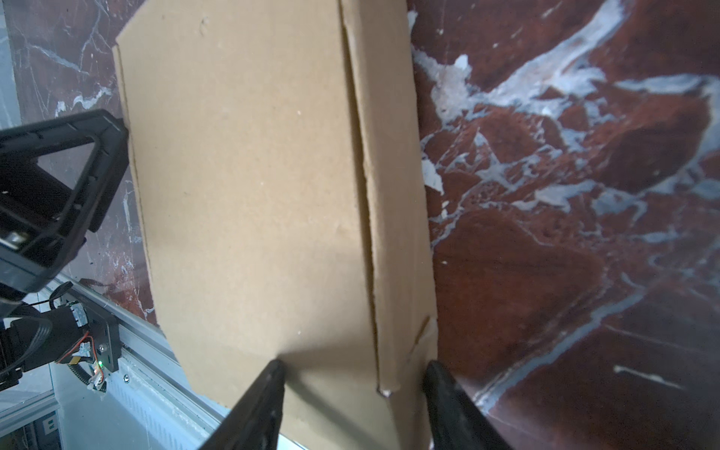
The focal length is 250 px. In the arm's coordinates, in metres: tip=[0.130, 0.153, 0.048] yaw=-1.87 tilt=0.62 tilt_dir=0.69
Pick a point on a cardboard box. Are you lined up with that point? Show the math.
Cardboard box: at (268, 91)
Going straight down, the gripper lands at: (352, 371)
Gap right in the picture ≈ -0.027 m
Gap up in the picture ≈ 0.093 m
Picture right, in the arm's axes = (cos(yaw), sin(yaw)) = (cos(-1.87), sin(-1.87)) = (-0.295, -0.956)
Picture up, in the arm's axes = (-sin(yaw), cos(yaw)) = (0.956, -0.295)
Move = gap right × picture right + gap up × picture up = -0.027 × (-0.295, -0.956) + 0.093 × (0.956, -0.295) = (0.097, -0.002) m
New position = tip + move = (0.130, 0.153) + (0.097, -0.002) = (0.227, 0.151) m
Distance to move = √(0.097² + (-0.002)²) = 0.097 m
Lined up (within 0.02 m)? 0.097 ≥ 0.02, so no
